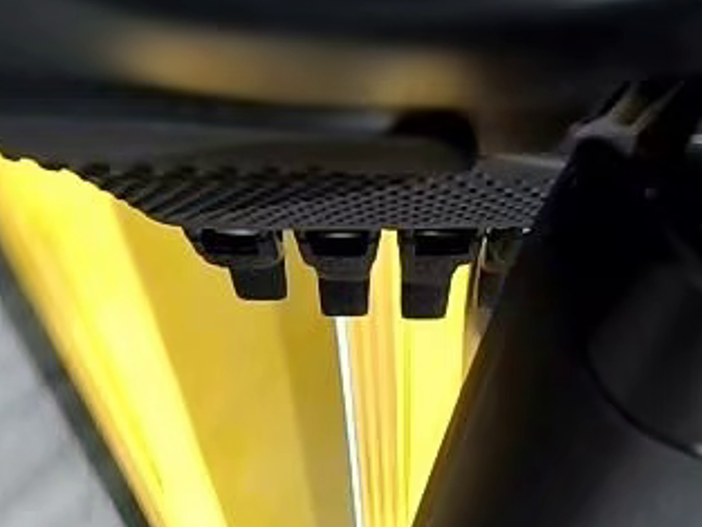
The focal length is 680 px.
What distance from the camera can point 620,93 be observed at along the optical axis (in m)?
0.057

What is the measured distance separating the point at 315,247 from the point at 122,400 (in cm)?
74.1

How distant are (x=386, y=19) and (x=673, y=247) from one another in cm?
2.7

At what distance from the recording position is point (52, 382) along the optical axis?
3.127 ft

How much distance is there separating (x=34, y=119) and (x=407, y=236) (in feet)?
0.258

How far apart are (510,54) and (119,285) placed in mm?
761

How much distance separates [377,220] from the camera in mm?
102

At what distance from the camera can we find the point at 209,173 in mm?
83

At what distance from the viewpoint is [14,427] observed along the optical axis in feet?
2.997

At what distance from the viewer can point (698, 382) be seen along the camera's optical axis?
0.050m

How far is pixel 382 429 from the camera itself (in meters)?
0.561

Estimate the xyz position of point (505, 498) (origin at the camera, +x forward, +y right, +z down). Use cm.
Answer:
(6.1, 1.5, 2.2)

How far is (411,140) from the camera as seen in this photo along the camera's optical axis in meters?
0.064

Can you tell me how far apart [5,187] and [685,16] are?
0.687 m

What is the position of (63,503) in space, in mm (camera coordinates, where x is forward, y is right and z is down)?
(1012, -431, 362)

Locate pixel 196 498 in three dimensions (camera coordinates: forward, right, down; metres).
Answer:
(0.981, -0.229, 0.348)

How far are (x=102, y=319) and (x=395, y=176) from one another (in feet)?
2.391

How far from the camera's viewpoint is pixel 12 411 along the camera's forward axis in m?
0.909
